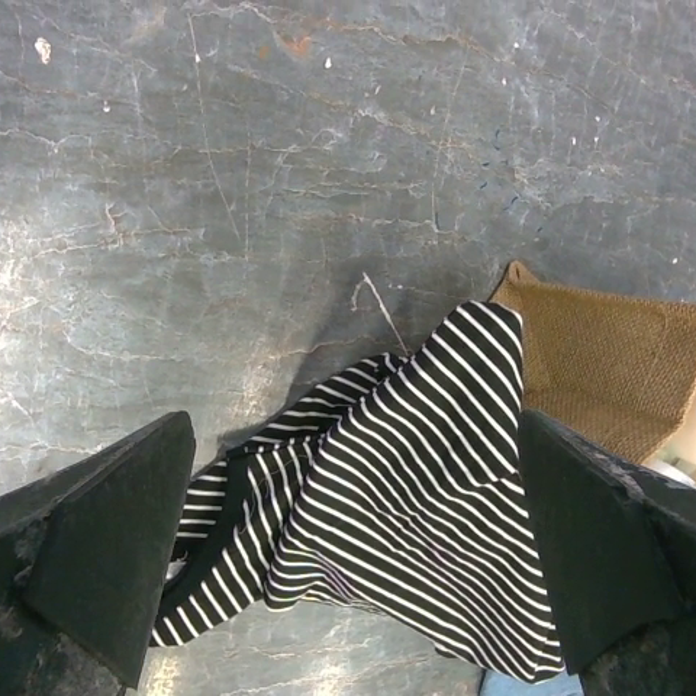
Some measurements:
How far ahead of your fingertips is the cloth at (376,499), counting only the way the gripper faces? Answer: About 6.1 centimeters
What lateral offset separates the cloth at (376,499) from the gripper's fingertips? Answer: 1.2 centimeters right
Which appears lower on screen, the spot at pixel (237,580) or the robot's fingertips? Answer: The spot at pixel (237,580)
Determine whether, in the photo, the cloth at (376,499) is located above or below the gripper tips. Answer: Below
